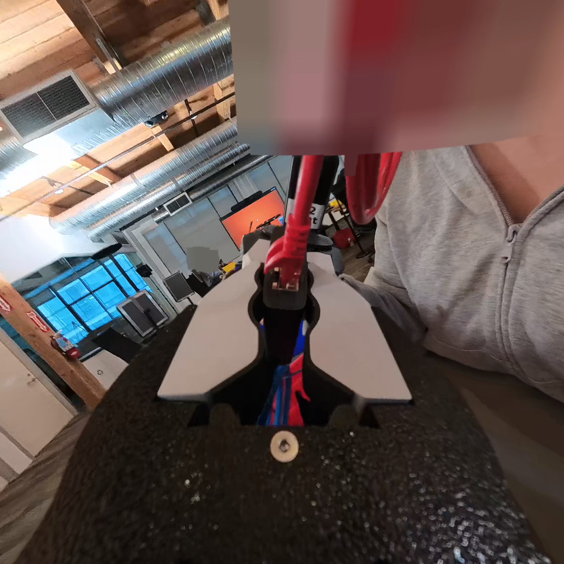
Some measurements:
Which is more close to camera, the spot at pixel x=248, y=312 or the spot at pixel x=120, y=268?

the spot at pixel x=248, y=312

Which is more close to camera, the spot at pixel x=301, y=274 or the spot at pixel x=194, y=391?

the spot at pixel x=194, y=391

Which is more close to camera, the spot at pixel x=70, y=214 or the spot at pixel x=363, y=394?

the spot at pixel x=363, y=394

